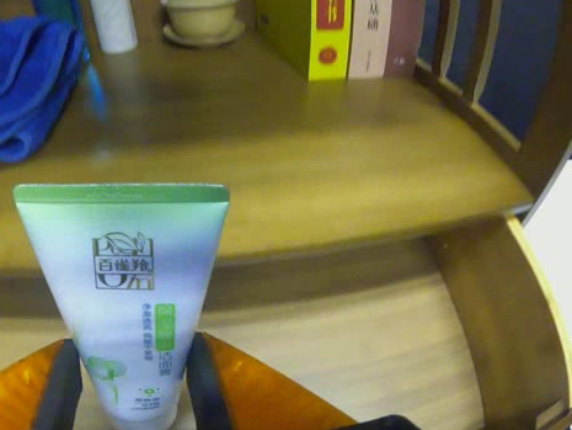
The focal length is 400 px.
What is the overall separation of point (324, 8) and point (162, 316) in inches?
11.70

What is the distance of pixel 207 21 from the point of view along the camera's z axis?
346 mm

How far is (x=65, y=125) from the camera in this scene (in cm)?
26.5

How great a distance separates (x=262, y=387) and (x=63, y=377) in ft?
0.193

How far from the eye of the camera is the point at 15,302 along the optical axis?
275mm

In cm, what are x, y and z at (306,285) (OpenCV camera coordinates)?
(2.0, 6.6, 33.5)

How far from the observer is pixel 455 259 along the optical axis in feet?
1.078

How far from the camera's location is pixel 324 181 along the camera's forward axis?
0.803 ft

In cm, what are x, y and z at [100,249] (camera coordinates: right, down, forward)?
(-3.7, 0.8, 7.5)

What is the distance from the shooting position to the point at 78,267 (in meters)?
0.077

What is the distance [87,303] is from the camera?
0.283 ft

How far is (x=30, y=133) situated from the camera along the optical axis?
217mm

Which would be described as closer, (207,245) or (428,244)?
(207,245)

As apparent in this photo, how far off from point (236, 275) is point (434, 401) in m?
0.212

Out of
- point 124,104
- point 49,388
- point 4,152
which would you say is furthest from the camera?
point 124,104

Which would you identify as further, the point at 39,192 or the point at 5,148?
the point at 5,148

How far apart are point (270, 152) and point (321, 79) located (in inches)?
5.22

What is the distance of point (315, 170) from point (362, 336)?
15.7 centimetres

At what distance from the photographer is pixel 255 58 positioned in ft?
1.227

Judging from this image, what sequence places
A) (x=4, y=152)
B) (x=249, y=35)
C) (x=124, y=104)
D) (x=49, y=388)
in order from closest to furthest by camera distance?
(x=49, y=388), (x=4, y=152), (x=124, y=104), (x=249, y=35)

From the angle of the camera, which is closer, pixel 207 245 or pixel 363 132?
pixel 207 245

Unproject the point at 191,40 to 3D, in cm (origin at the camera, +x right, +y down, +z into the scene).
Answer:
(-8.4, -20.2, 36.4)

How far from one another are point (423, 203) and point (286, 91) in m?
0.160
